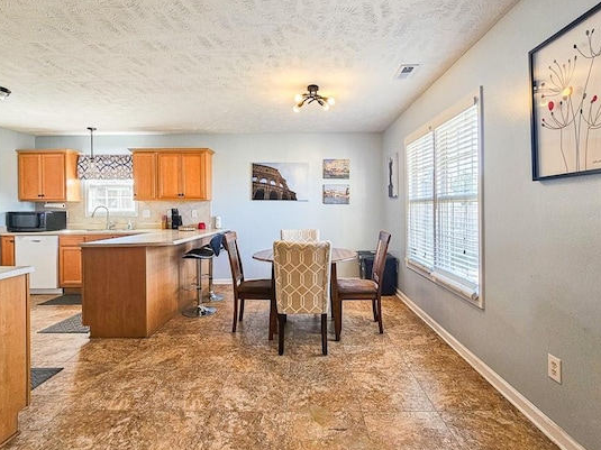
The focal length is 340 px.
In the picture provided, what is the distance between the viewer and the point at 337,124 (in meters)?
4.82

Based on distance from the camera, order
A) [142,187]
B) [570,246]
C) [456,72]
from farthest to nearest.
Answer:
[142,187]
[456,72]
[570,246]

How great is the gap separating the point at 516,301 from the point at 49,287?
5.60m

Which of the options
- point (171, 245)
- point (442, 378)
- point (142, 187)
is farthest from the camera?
point (142, 187)

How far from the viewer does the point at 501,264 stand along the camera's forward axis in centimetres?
217

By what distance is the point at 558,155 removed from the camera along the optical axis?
164 cm

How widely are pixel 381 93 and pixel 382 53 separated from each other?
3.13 ft

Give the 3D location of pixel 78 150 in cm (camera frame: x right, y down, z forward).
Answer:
(-353, -117, 541)

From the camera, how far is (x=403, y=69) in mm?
2950

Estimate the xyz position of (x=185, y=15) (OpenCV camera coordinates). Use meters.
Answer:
(-0.71, -1.30, 2.13)

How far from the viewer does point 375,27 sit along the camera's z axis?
7.47 feet

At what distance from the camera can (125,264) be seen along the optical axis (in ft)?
10.4

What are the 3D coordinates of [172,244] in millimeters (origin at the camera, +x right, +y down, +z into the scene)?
(-1259, 188, 3349)

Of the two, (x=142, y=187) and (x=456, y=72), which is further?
(x=142, y=187)

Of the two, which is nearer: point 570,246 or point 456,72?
point 570,246

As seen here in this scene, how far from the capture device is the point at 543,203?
1789 mm

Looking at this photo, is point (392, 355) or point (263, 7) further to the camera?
point (392, 355)

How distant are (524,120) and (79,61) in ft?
10.7

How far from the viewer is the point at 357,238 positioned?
17.9ft

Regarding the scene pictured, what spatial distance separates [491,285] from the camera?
90.0 inches

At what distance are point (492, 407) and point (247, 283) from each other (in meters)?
2.17

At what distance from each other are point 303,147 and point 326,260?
3079mm

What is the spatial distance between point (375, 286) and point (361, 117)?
92.7 inches
